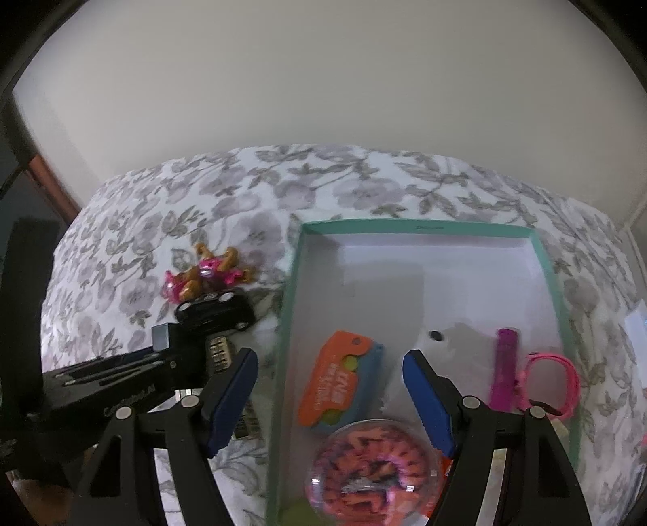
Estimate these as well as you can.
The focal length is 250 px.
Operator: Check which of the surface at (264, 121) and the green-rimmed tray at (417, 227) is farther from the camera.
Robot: surface at (264, 121)
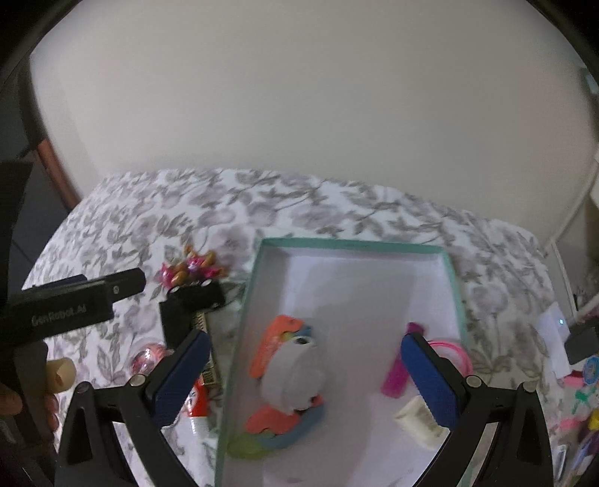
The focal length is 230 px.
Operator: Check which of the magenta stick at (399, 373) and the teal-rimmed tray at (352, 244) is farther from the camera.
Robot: teal-rimmed tray
